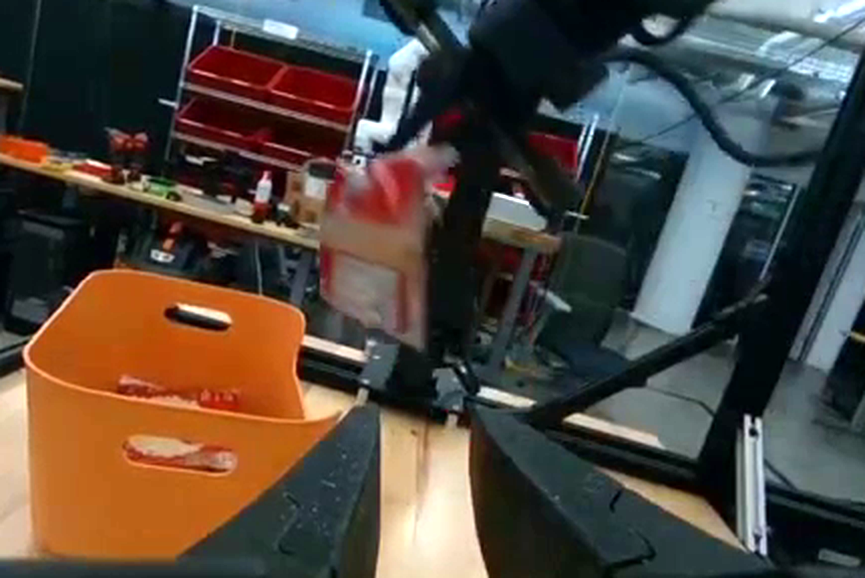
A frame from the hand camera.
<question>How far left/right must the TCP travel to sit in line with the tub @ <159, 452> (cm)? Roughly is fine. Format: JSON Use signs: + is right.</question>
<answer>{"right_cm": -13}</answer>
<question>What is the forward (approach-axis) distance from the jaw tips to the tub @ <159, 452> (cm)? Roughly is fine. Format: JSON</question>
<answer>{"result_cm": 23}</answer>
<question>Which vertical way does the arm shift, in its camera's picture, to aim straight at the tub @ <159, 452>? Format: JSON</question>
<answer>{"result": "down"}</answer>
